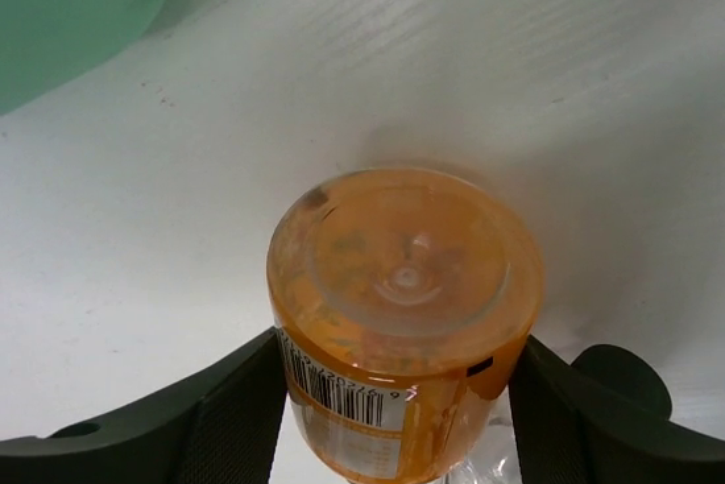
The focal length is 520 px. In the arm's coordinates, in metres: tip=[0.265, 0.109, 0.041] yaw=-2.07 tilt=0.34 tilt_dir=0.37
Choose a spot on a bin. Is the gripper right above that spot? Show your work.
Bin: pixel (67, 8)
Where the gripper would land: (400, 337)
Offset right in the picture ≈ -0.059 m
Offset up in the picture ≈ 0.087 m
Picture right, in the arm's axes = (cos(yaw), sin(yaw)) = (cos(-2.07), sin(-2.07)) = (-0.479, -0.878)
Picture up, in the arm's axes = (-sin(yaw), cos(yaw)) = (0.878, -0.479)
Move = offset right · picture right + offset up · picture up = -0.059 · (-0.479, -0.878) + 0.087 · (0.878, -0.479) = (0.105, 0.010) m
New position = tip + move = (0.265, 0.109) + (0.105, 0.010) = (0.370, 0.119) m
Distance to move = √(0.105² + 0.010²) = 0.105 m
Lined up (within 0.02 m)? 0.105 ≥ 0.02, so no
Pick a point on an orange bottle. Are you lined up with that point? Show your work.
Orange bottle: pixel (402, 285)
Where the gripper would land: (400, 337)
Offset right in the picture ≈ 0.005 m
Offset up in the picture ≈ 0.030 m
Picture right, in the arm's axes = (cos(yaw), sin(yaw)) = (cos(-2.07), sin(-2.07)) = (-0.479, -0.878)
Picture up, in the arm's axes = (-sin(yaw), cos(yaw)) = (0.878, -0.479)
Move = offset right · picture right + offset up · picture up = 0.005 · (-0.479, -0.878) + 0.030 · (0.878, -0.479) = (0.024, -0.019) m
New position = tip + move = (0.265, 0.109) + (0.024, -0.019) = (0.289, 0.090) m
Distance to move = √(0.024² + (-0.019)²) = 0.031 m
Lined up (within 0.02 m)? 0.031 ≥ 0.02, so no
